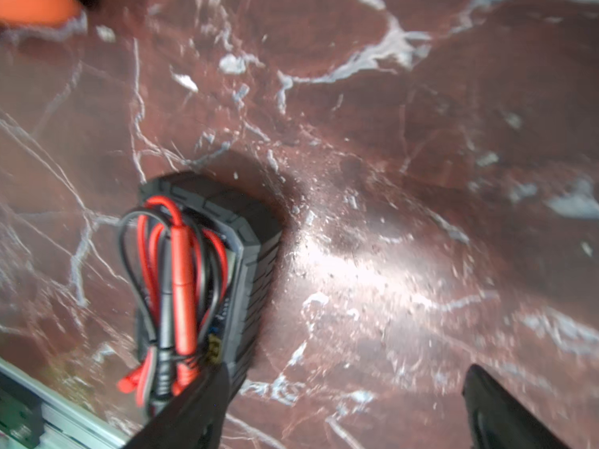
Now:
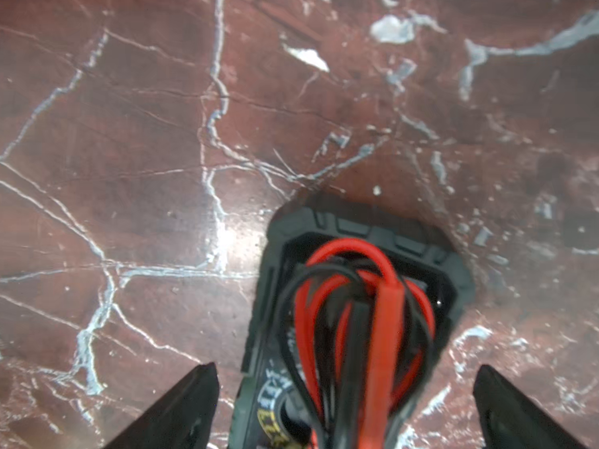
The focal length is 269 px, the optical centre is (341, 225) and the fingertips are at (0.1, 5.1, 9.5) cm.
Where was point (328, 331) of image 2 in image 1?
[158, 258]
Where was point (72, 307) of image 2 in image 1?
[67, 239]
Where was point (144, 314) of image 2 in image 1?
[106, 250]
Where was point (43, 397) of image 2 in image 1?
[53, 302]
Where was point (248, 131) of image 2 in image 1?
[156, 128]
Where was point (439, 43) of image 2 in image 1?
[262, 73]
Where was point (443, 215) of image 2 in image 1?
[281, 198]
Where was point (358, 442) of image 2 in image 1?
[175, 336]
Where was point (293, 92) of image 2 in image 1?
[179, 103]
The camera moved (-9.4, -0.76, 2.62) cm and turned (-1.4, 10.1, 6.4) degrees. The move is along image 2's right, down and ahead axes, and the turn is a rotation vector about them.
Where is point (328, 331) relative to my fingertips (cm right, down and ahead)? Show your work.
In image 1: (158, 258)
Lens distortion: small
Corrected for the turn = (158, 258) rotated by (1.4, -10.1, -6.4) degrees = (85, 282)
Parallax in x = 85 − 328 = -243 px
Pixels from centre = 85 − 341 = -256 px
Depth = (focal length × move right − pixels from centre × move ahead) / parallax = (269 × (-9.4) − (-256) × 2.62) / (-243) = (-2528.6 − (-670.72)) / (-243) = -1857.88 / (-243) = 7.6 cm
Right of the camera ≈ -0.4 cm
Down from the camera ≈ 2.8 cm
Offset = (right, down, depth) − fingertips = (-0.4, 2.8, 7.6) − (0.1, 5.1, 9.5) = (-0.5, -2.3, -1.9) cm
If I closed now, would that point be between the fingertips? no
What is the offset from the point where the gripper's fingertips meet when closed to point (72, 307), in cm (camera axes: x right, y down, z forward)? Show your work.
In image 1: (67, 239)
Lens distortion: small
Corrected for the turn = (67, 239) rotated by (1.4, -10.1, -6.4) degrees = (-47, 276)
Parallax in x = -47 − 72 = -119 px
Pixels from centre = -47 − 341 = -388 px
Depth = (focal length × move right − pixels from centre × move ahead) / parallax = (269 × (-9.4) − (-388) × 2.62) / (-119) = (-2528.6 − (-1016.56)) / (-119) = -1512.04 / (-119) = 12.7 cm
Right of the camera ≈ -12.7 cm
Down from the camera ≈ 3.6 cm
Offset = (right, down, depth) − fingertips = (-12.7, 3.6, 12.7) − (0.1, 5.1, 9.5) = (-12.8, -1.5, 3.2) cm
If I closed now, would that point be between the fingertips? no
